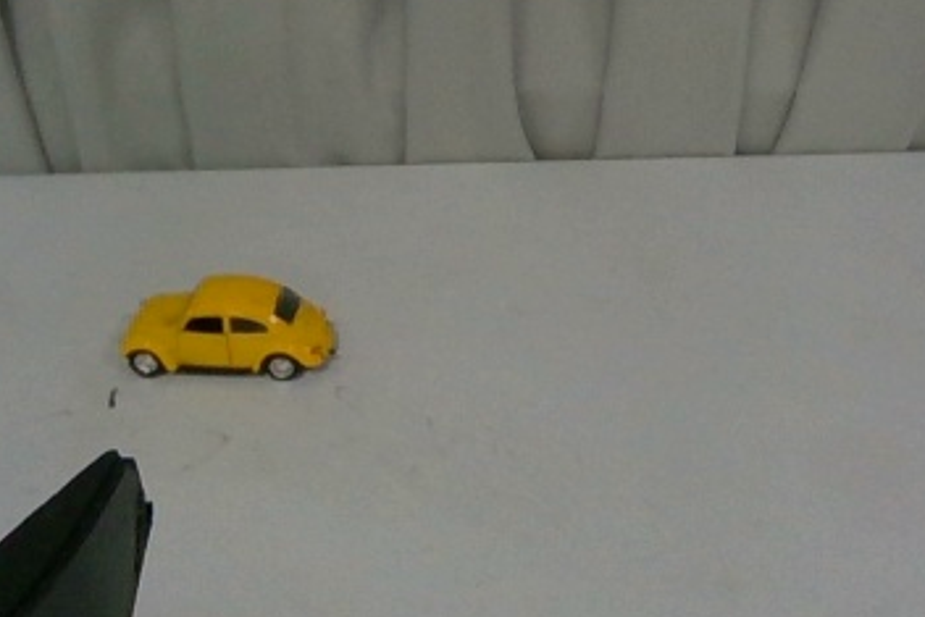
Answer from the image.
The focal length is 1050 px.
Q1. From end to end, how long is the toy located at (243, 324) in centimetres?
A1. about 9.6cm

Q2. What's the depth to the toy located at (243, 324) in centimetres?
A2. about 47.9cm

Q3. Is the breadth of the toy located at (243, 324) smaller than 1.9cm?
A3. no

